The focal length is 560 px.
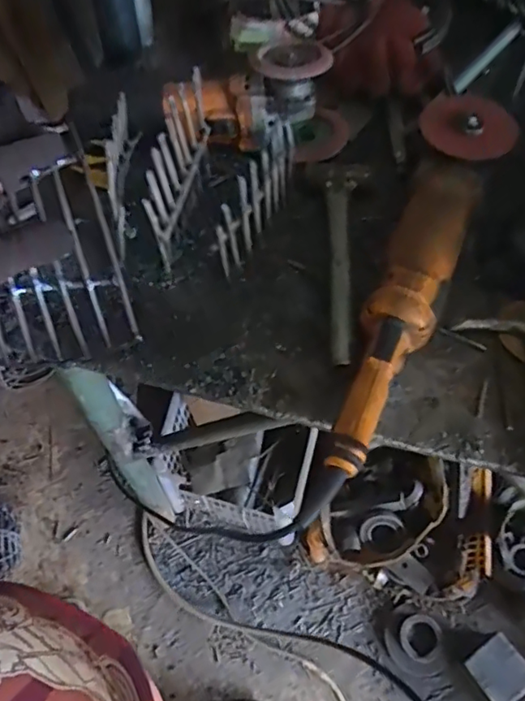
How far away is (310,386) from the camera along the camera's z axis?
1.591 feet

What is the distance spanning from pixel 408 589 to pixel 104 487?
731 millimetres

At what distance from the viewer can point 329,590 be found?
1210 mm

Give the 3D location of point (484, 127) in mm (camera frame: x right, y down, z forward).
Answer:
(206, -206, 517)

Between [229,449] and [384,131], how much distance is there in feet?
2.498

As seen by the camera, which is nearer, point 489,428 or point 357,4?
point 489,428

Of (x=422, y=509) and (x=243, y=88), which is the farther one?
(x=422, y=509)

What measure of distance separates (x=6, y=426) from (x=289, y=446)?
2.487 feet

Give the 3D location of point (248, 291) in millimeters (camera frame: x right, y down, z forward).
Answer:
(-13, -56, 526)

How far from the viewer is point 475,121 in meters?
0.517

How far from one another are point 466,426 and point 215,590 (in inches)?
36.64

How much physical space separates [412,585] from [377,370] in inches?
35.13

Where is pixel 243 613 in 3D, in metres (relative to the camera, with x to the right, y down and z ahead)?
(-0.042, 0.567, 1.195)

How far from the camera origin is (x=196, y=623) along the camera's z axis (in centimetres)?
118.9

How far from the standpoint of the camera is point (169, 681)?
1125 millimetres

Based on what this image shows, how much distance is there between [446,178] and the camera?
0.512m

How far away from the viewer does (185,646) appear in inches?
45.88

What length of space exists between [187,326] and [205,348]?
0.107 ft

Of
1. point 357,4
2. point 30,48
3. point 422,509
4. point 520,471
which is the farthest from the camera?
point 30,48

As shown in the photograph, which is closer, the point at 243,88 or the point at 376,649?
the point at 243,88

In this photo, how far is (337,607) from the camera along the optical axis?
1196 millimetres

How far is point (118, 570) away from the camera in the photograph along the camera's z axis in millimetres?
1247

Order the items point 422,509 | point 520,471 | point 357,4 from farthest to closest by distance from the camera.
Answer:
1. point 422,509
2. point 357,4
3. point 520,471
